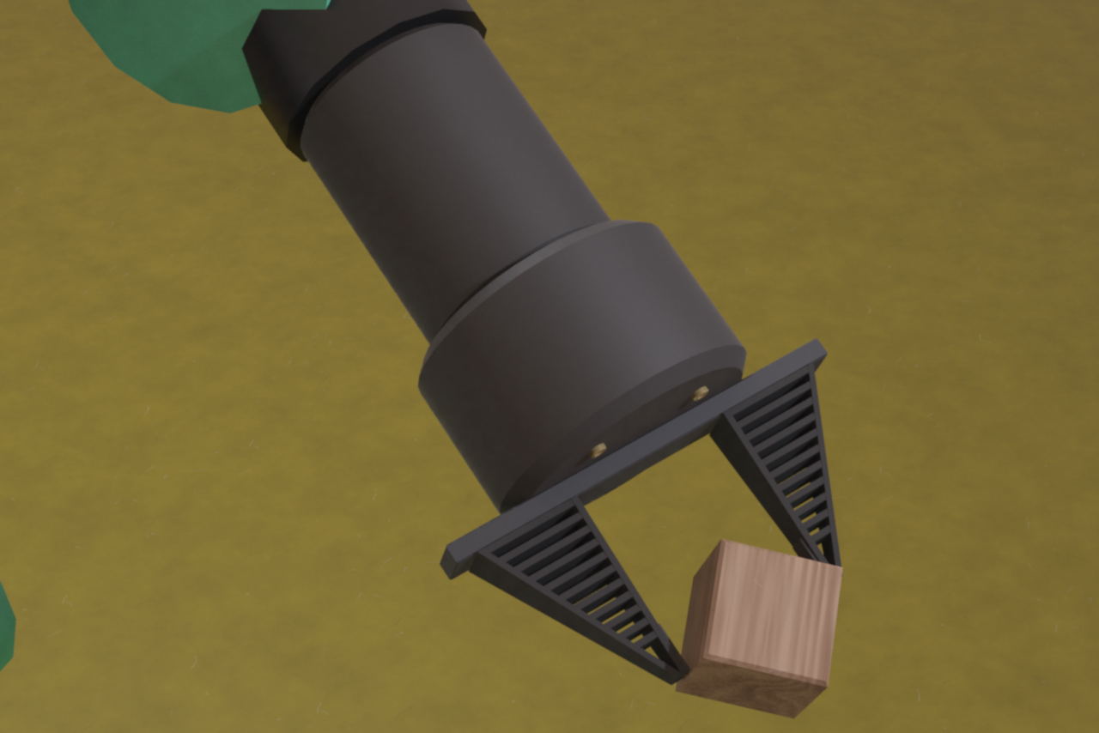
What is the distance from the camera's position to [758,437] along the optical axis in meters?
0.580

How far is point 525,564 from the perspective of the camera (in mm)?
550

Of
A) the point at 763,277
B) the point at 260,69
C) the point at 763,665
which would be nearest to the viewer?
the point at 763,665

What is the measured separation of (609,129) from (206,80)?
291.7 cm

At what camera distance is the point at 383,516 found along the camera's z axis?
2616mm

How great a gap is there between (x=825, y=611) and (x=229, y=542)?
207.9 centimetres

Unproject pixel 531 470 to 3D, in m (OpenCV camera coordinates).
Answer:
(-0.005, 0.027, 0.549)

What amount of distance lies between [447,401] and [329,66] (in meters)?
0.100

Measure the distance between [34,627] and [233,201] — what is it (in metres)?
1.026

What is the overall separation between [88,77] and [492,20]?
0.743m

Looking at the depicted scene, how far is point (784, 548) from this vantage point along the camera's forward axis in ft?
8.431

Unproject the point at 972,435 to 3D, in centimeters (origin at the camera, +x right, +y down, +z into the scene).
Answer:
(56.0, 9.2, 277.2)

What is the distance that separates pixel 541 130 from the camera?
0.589m

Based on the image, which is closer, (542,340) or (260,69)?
(542,340)

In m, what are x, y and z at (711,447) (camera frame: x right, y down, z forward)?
(0.212, 0.106, 2.744)

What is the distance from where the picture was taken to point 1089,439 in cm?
276.6

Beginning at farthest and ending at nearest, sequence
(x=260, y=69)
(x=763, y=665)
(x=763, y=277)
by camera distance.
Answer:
(x=763, y=277) → (x=260, y=69) → (x=763, y=665)

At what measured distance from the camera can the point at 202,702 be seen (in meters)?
2.331

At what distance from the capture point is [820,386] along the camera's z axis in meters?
2.866

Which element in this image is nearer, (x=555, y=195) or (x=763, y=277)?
(x=555, y=195)

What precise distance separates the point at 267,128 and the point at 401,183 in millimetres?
2973

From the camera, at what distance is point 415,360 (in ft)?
9.550
